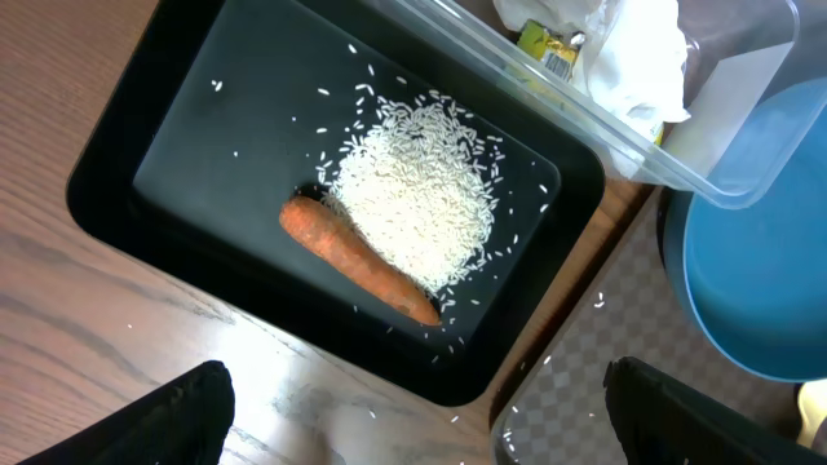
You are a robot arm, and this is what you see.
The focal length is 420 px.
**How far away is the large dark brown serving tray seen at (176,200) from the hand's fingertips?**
23.8 centimetres from the fingertips.

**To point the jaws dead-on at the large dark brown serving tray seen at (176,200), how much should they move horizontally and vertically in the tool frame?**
You'd move 15.4 centimetres left and 2.7 centimetres down.

